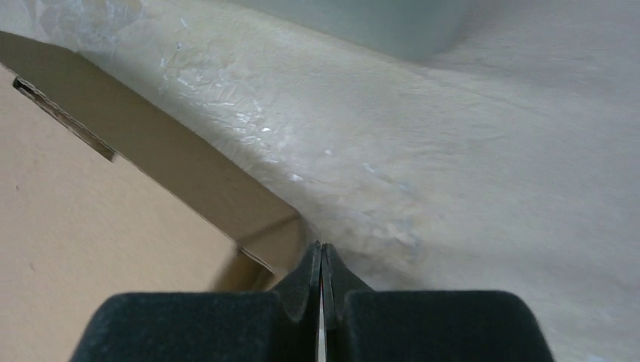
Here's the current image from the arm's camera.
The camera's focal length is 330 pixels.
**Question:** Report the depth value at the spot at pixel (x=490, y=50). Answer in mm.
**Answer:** 142

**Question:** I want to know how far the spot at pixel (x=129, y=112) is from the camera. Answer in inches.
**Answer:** 6.7

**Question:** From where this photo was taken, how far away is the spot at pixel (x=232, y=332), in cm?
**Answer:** 3.2

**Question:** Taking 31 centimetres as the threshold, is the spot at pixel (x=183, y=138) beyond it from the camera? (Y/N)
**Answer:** N

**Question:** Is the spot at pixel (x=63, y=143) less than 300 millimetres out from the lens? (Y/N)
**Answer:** Y

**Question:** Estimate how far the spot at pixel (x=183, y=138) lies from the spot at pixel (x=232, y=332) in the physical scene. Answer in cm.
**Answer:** 16.2

